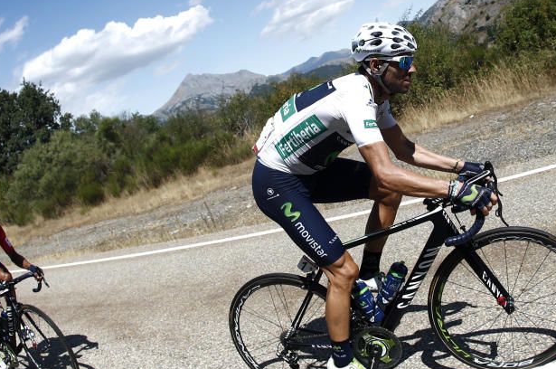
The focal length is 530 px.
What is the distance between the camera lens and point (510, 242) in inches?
139

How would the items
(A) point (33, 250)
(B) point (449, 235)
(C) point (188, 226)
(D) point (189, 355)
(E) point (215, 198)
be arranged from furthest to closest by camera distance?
1. (A) point (33, 250)
2. (E) point (215, 198)
3. (C) point (188, 226)
4. (D) point (189, 355)
5. (B) point (449, 235)

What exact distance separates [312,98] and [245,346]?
207cm

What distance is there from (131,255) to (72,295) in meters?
1.70

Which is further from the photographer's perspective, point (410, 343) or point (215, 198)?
point (215, 198)

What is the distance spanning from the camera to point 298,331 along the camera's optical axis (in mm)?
4169

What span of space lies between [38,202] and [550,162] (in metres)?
21.9

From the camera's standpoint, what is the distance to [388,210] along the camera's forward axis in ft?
12.7

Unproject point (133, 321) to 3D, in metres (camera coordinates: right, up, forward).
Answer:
(-1.86, -1.75, 6.70)

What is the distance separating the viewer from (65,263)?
12.3 metres

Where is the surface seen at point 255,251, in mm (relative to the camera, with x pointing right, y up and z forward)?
(-350, -978, 7804)

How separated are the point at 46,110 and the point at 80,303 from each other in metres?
56.7

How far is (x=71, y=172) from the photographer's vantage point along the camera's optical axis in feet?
76.9

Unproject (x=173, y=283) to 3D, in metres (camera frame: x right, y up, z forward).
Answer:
(-1.54, -1.44, 7.65)

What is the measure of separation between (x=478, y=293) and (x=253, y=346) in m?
1.83

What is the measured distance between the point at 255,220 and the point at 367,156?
23.2ft

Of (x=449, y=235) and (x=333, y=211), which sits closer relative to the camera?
(x=449, y=235)

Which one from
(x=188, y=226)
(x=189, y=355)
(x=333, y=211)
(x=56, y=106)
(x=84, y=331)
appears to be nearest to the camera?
(x=189, y=355)

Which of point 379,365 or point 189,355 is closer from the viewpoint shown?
point 379,365

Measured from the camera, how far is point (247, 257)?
765 cm

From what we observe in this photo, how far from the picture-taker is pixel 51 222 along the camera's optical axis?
22.4m

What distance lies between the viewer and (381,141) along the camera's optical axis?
3253mm

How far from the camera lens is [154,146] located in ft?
70.2
